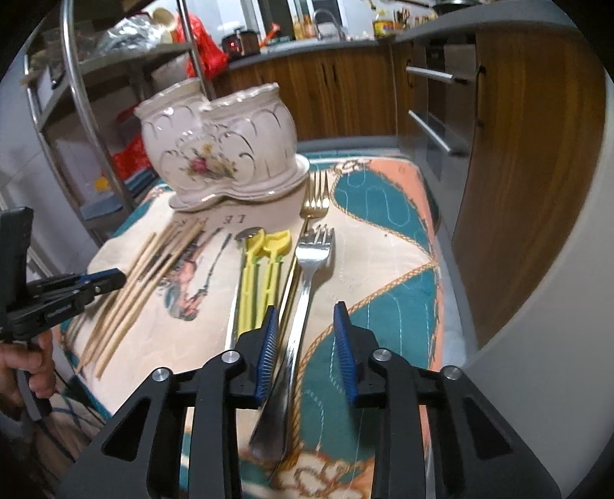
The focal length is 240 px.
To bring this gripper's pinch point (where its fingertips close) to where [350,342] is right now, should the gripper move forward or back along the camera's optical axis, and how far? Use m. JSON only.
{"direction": "back", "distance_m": 0.038}

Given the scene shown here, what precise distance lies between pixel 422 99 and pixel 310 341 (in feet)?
3.330

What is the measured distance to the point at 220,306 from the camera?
163mm

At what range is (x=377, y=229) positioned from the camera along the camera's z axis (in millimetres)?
188

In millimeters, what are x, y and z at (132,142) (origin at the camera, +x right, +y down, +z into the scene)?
(-576, -367, 556)

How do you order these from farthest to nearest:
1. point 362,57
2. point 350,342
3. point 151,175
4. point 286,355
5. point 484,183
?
1. point 362,57
2. point 151,175
3. point 484,183
4. point 286,355
5. point 350,342

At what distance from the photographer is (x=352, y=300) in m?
0.147

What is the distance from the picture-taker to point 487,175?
39.5 cm

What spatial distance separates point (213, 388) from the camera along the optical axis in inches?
2.42

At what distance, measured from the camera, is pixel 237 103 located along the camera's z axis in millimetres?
165

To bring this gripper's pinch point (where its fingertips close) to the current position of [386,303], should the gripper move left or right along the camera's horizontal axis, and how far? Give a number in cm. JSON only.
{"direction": "right", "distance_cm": 4.8}

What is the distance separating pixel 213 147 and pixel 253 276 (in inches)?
5.05

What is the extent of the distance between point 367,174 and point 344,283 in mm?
153

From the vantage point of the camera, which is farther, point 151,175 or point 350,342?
point 151,175

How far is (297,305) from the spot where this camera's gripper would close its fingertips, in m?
0.025

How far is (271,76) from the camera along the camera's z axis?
120.8cm

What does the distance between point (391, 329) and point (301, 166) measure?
0.633ft

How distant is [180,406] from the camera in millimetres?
62

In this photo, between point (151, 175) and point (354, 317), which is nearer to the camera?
point (354, 317)

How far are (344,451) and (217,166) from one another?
9.72 inches

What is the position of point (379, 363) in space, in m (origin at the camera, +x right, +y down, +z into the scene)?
(0.025, 0.038, 0.074)

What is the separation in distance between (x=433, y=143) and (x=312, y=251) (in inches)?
33.09

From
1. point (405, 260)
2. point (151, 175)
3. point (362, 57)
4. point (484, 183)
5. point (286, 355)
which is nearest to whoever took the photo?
point (286, 355)

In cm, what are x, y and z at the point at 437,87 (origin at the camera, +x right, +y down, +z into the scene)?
(42.8, -55.0, 54.8)

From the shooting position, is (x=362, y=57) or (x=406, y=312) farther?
(x=362, y=57)

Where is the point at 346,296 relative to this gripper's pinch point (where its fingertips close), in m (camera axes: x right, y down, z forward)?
(0.024, -0.009, 0.021)

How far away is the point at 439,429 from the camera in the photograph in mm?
51
